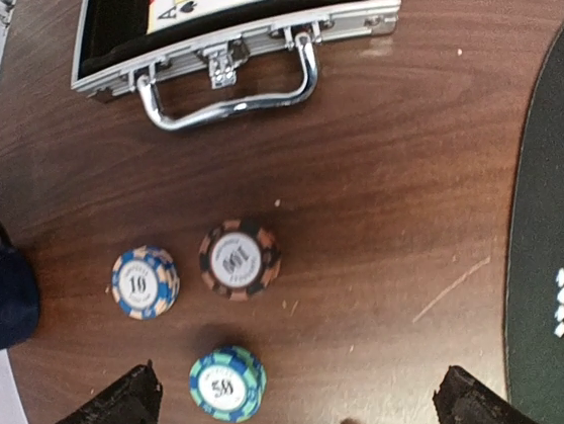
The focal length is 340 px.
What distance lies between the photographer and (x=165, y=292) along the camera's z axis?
18.0 centimetres

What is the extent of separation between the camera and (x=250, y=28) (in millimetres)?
164

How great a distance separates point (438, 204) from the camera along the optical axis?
171 mm

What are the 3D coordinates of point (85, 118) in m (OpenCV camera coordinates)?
(-0.146, -0.069, 0.218)

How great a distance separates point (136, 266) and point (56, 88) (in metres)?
0.175

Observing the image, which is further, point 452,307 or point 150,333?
point 150,333

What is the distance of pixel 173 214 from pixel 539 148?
0.735 ft

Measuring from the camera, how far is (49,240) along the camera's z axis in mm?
219

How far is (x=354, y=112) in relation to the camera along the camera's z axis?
182 mm

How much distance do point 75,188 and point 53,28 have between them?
167 mm

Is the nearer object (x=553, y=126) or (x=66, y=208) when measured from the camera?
(x=553, y=126)

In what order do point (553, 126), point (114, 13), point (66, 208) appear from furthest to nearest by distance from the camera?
point (66, 208), point (114, 13), point (553, 126)

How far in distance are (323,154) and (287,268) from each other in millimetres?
66

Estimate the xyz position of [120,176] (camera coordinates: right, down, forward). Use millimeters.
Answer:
(-107, -23, 208)

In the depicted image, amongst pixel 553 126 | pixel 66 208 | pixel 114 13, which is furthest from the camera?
pixel 66 208

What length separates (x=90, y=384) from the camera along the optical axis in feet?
0.677

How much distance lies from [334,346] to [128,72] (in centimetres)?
19.8

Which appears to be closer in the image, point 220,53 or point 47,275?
point 220,53

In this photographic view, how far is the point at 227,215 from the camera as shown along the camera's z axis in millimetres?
192

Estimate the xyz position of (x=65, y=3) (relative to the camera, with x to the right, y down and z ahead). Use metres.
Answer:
(-0.208, -0.197, 0.238)

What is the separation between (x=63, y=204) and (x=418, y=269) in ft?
0.798

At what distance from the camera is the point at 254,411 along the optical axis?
16.6 centimetres

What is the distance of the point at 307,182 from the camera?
18.5 centimetres
